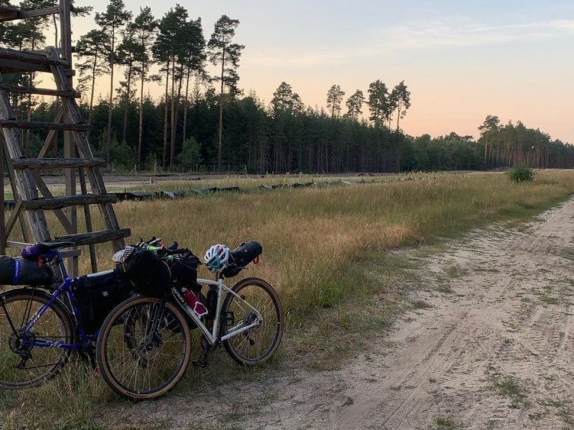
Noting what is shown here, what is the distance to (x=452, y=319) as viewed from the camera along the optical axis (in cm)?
683

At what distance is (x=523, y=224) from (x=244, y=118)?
180 ft

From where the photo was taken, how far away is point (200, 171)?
5256 centimetres

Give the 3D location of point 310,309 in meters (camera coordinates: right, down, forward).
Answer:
(0.29, 1.15, 6.73)

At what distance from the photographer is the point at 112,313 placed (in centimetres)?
393

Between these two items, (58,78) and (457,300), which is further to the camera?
(457,300)

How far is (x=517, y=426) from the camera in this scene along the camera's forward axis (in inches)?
151

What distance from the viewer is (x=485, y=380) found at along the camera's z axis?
4761 millimetres

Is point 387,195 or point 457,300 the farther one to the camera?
point 387,195

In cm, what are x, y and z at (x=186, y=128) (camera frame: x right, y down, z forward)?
(-1111, -953, 6055)

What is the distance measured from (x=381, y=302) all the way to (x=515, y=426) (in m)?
3.57

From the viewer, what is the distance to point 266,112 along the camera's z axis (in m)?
76.2

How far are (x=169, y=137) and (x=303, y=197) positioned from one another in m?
42.6

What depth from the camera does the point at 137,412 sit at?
393 cm

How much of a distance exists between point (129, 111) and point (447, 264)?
5083 cm

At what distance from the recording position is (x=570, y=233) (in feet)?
51.6

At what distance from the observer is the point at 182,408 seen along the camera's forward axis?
13.2 feet

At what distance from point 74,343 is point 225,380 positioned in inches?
49.0

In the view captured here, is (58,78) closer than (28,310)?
No

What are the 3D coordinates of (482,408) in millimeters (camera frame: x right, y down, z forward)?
(1460, 1447, 4156)

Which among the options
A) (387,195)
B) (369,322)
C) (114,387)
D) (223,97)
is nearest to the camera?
(114,387)

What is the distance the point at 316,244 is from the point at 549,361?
4952mm

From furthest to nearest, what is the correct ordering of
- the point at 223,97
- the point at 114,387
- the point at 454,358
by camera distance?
the point at 223,97
the point at 454,358
the point at 114,387
